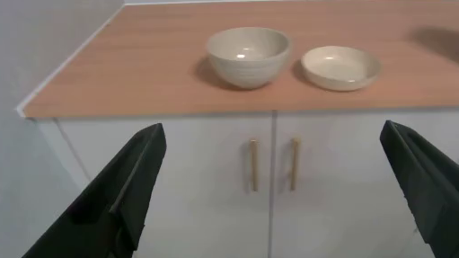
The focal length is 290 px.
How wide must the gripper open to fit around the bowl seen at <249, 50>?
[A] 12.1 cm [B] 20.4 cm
A
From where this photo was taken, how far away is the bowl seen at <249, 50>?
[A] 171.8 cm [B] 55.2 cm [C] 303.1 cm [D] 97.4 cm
B
